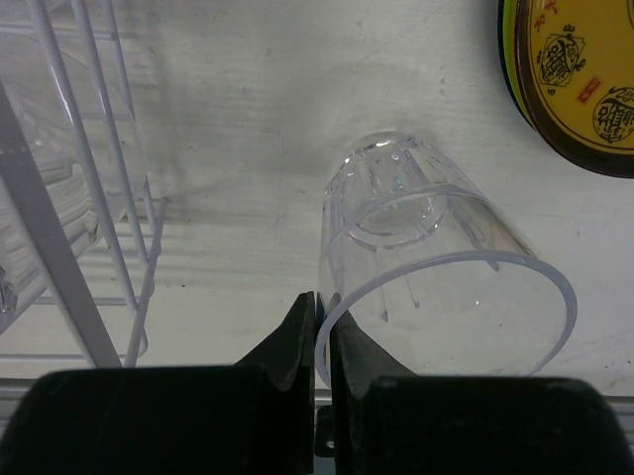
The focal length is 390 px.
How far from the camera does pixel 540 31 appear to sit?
0.469 feet

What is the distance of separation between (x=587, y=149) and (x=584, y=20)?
5.1cm

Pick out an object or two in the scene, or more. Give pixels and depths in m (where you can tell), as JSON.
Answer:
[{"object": "olive plate", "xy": [575, 79], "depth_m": 0.157}, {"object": "glass cup", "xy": [426, 247]}]

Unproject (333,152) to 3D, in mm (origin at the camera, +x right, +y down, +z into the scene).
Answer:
(4, -45, 193)

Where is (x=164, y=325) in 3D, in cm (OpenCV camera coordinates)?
(-10.9, 5.5, 26.4)

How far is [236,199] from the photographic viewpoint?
207mm

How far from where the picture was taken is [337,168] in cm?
19.8

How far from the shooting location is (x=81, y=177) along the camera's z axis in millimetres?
198

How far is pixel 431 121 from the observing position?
0.18 metres

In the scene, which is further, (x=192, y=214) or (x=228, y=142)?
(x=192, y=214)

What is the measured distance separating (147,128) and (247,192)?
0.06 metres

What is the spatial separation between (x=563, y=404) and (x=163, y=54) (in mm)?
184

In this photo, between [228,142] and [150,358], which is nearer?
[228,142]

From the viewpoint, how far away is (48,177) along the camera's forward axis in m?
0.19

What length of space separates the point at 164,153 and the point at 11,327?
0.599 feet

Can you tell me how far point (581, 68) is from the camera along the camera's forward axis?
0.15m

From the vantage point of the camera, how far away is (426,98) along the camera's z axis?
17.8 centimetres

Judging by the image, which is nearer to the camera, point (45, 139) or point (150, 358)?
point (45, 139)
